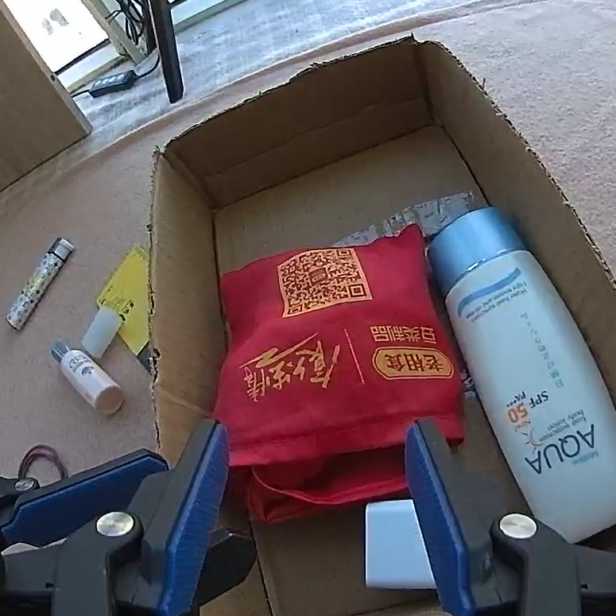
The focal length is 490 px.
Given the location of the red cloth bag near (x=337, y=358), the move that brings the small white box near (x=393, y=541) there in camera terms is 0.8 inches to the left, 2.6 inches up and 0.8 inches forward.
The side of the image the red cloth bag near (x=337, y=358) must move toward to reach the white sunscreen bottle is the right.
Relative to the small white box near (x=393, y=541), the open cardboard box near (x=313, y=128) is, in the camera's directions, 1.1 inches to the left, 7.4 inches up and 4.4 inches forward.
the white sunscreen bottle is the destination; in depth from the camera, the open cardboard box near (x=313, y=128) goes closer
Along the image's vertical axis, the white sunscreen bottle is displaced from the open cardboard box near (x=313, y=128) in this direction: down.
